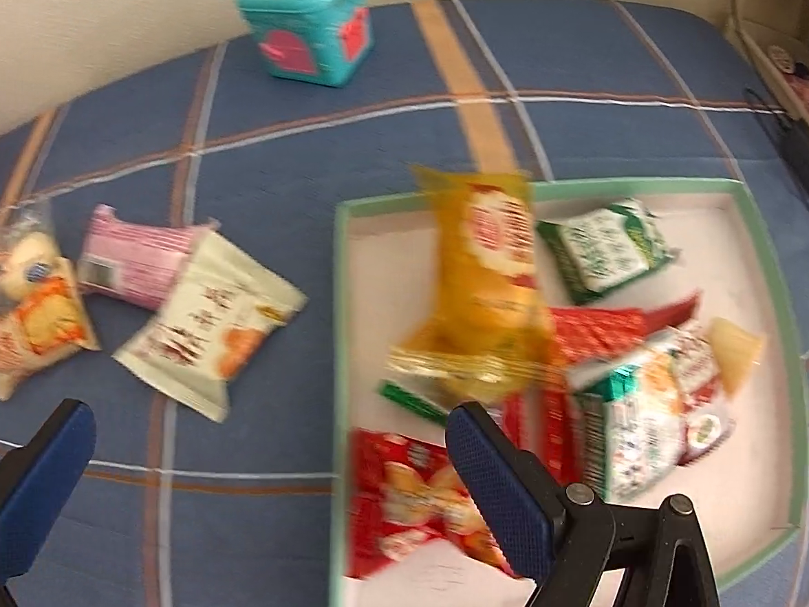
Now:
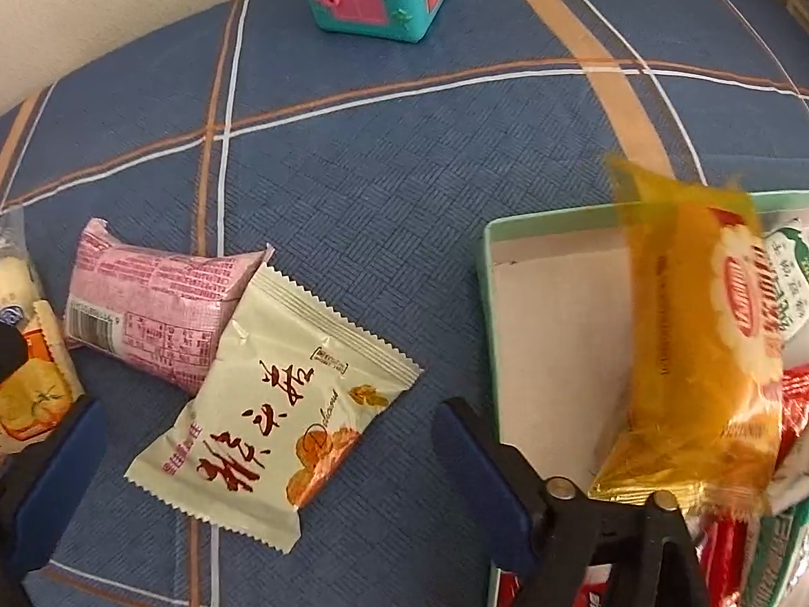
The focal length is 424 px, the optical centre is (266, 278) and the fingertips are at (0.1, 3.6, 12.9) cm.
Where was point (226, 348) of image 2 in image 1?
[184, 280]
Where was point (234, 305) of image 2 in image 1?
[191, 256]
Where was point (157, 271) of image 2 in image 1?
[143, 234]
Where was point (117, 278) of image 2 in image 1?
[118, 239]
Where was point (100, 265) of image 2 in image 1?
[106, 232]
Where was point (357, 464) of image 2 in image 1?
[264, 354]
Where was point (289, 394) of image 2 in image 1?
[222, 306]
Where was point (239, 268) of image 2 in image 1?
[195, 233]
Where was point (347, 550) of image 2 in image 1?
[257, 415]
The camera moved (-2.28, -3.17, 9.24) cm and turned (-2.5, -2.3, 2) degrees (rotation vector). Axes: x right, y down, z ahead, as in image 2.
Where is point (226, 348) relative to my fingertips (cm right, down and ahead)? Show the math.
In image 1: (184, 280)
Lens distortion: small
With the camera's turn undone = (184, 280) rotated by (2.5, 2.3, -2) degrees = (201, 264)
Disparity in y = 264 - 348 = -84 px
Pixels from centre = 264 - 278 = -14 px
Depth = (focal length · move down - pixels from centre · move ahead) / disparity = (424 · (-3.17) - (-14) · 9.24) / (-84) = (-1344.08 - (-129.36)) / (-84) = -1214.72 / (-84) = 14.5 cm
Right of the camera = (x - centre x) · depth / focal length = (226 - 266) · 14.5 / 424 = -1.4 cm
Down from the camera = (y - centre y) · depth / focal length = (348 - 278) · 14.5 / 424 = 2.4 cm
Offset = (right, down, depth) - fingertips = (-1.4, 2.4, 14.5) - (0.1, 3.6, 12.9) = (-1.5, -1.2, 1.6) cm
Between the fingers? no
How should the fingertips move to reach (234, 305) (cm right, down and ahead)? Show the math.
In image 1: (191, 256)
Lens distortion: small
With the camera's turn undone = (191, 256) rotated by (2.5, 2.3, -2) degrees = (207, 240)
Disparity in y = 240 - 305 = -65 px
Pixels from centre = 240 - 278 = -38 px
Depth = (focal length · move down - pixels from centre · move ahead) / disparity = (424 · (-3.17) - (-38) · 9.24) / (-65) = (-1344.08 - (-351.12)) / (-65) = -992.96 / (-65) = 15.3 cm
Right of the camera = (x - centre x) · depth / focal length = (234 - 266) · 15.3 / 424 = -1.2 cm
Down from the camera = (y - centre y) · depth / focal length = (305 - 278) · 15.3 / 424 = 1.0 cm
Offset = (right, down, depth) - fingertips = (-1.2, 1.0, 15.3) - (0.1, 3.6, 12.9) = (-1.3, -2.6, 2.4) cm
Between the fingers? no
